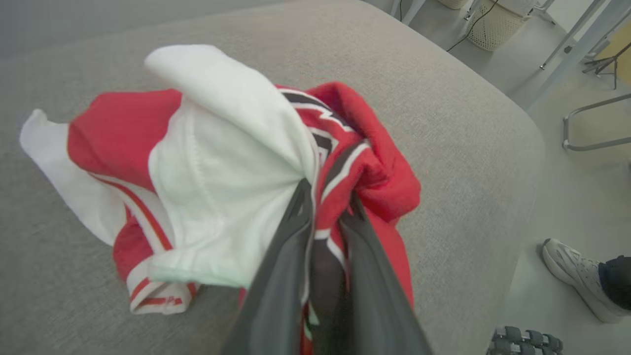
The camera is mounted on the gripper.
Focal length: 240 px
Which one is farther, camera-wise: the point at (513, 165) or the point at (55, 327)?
The point at (513, 165) is further.
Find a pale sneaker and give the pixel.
(576, 276)
